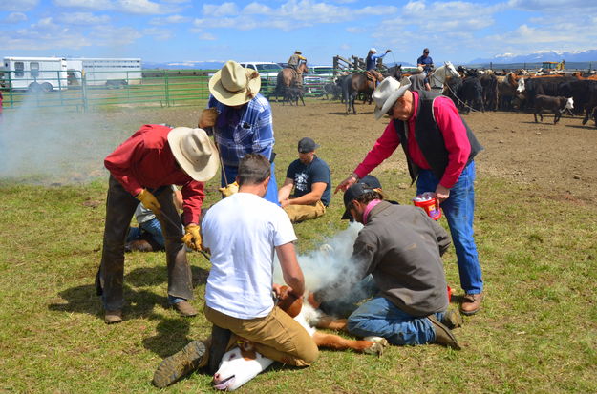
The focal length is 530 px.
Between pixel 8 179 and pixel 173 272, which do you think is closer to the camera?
pixel 173 272

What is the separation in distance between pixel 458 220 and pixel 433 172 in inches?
16.9

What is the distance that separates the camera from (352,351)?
3.52 m

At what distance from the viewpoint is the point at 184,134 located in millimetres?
3625

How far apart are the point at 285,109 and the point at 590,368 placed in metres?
17.9

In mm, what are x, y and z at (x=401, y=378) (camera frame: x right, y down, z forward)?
(629, 1106, 3205)

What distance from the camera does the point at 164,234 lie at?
13.6 ft

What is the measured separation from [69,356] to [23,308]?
38.0 inches

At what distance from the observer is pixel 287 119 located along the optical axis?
1703cm

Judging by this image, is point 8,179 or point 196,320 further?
point 8,179

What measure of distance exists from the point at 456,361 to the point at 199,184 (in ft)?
7.38

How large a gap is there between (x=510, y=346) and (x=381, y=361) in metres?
0.92

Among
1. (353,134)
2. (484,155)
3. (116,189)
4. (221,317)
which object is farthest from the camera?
(353,134)

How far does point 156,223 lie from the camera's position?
548 cm

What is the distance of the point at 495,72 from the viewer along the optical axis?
2534 cm

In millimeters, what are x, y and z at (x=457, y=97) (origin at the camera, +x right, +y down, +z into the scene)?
(5745, -3599, 19047)

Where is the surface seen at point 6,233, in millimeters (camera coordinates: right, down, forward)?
(-3362, 417, 6047)

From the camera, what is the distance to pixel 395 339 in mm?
3559

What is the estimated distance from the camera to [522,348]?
355 cm

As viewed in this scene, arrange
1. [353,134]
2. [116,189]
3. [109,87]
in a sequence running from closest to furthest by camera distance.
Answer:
1. [116,189]
2. [353,134]
3. [109,87]

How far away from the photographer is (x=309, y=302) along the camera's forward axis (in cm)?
384

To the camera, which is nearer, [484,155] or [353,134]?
[484,155]

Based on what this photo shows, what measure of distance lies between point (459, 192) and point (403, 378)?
1.56m
